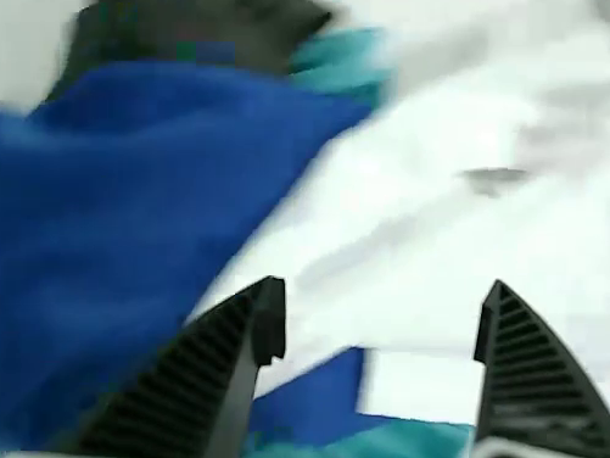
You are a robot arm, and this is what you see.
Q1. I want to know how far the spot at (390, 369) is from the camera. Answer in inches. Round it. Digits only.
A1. 9

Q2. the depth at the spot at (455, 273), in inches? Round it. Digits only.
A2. 10

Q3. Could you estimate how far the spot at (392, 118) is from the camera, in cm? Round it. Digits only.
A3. 24

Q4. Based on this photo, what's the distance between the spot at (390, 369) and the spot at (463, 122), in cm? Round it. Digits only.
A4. 11

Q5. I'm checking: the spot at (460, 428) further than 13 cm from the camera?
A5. yep

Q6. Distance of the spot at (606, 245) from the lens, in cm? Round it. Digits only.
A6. 24

